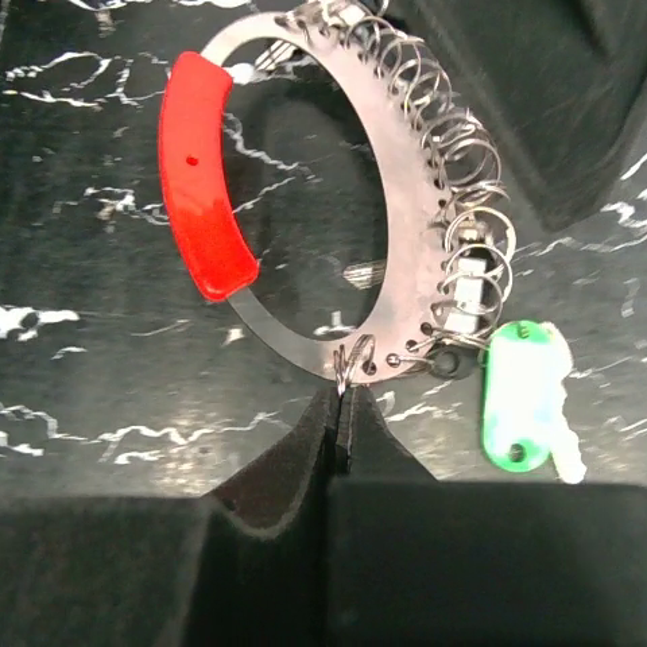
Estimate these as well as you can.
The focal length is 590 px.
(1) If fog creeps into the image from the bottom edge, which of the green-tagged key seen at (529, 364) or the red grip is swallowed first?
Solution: the green-tagged key
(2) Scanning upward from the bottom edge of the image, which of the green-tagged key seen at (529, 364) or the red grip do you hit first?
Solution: the green-tagged key
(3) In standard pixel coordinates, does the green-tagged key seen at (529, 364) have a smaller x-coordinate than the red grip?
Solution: no
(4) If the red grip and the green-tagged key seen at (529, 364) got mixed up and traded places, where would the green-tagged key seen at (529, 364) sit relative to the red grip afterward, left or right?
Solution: left
